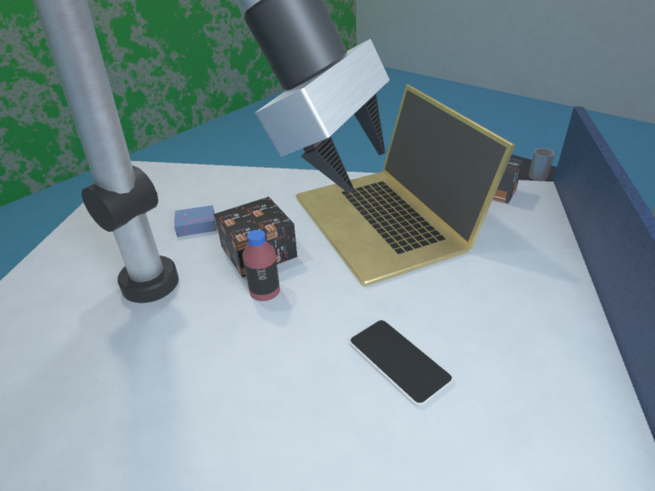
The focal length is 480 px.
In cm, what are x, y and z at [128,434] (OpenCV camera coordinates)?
(-27.4, 26.1, 66.7)

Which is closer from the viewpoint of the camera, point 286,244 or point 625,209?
point 625,209

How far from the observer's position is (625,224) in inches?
30.09

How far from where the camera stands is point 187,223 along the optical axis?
3.371 feet

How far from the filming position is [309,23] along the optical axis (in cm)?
37.7

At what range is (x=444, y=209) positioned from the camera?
1008 millimetres

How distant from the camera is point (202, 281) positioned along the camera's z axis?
0.920 meters

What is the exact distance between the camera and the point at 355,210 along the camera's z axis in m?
1.071

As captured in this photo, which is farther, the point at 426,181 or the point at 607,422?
the point at 426,181

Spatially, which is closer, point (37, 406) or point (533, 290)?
point (37, 406)

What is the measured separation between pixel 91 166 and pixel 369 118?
0.483 meters

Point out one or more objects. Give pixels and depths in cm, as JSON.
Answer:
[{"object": "bottle", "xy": [260, 267], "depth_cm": 82.2}, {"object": "phone", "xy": [401, 362], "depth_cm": 73.7}, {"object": "box", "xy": [195, 221], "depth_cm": 103.4}, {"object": "laptop", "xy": [414, 194], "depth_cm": 109.4}]

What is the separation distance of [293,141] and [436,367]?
47.2cm

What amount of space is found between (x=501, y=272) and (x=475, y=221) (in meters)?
0.109

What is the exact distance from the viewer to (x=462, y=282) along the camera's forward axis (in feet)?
2.913

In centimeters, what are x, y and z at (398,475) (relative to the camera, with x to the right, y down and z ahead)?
(8.9, 28.9, 60.7)

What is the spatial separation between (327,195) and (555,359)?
59.9 centimetres

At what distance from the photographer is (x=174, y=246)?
101.1 cm
